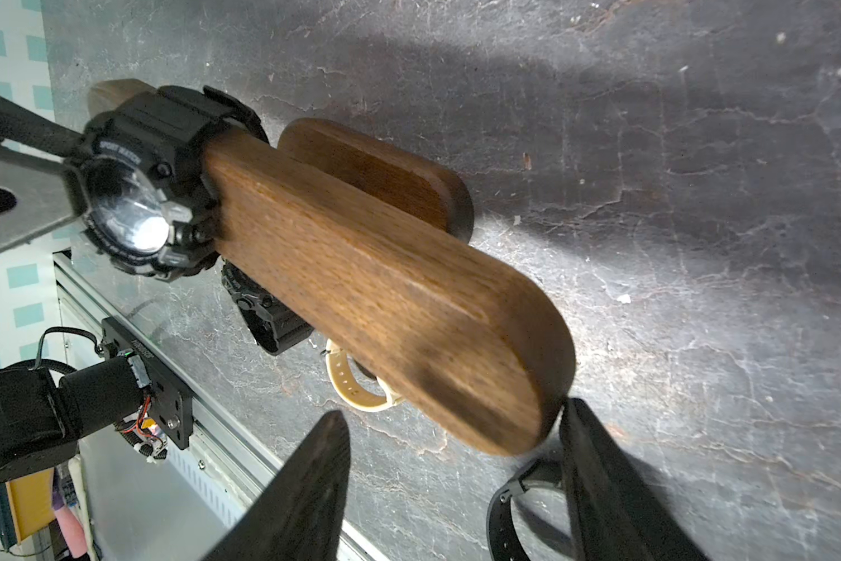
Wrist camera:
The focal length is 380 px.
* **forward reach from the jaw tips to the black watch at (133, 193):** 0.064 metres
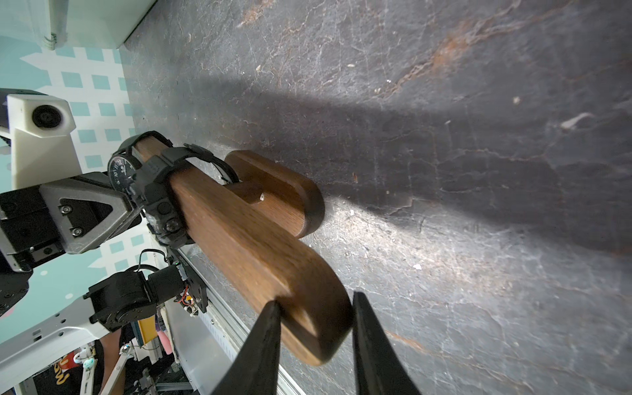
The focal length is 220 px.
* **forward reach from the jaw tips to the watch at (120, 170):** 0.118 metres
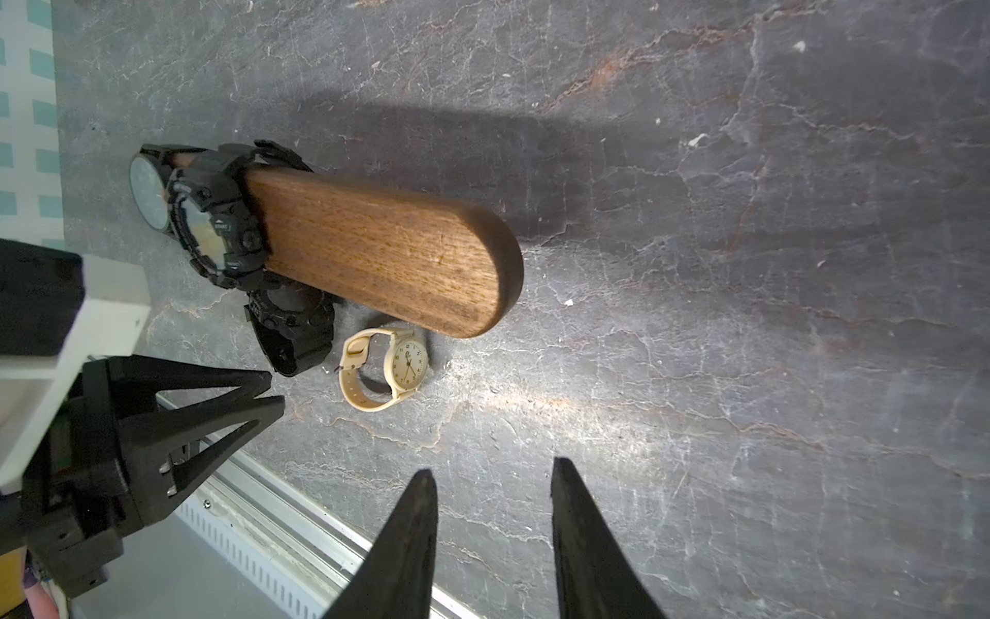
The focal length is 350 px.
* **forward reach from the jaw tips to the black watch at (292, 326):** 0.141 metres
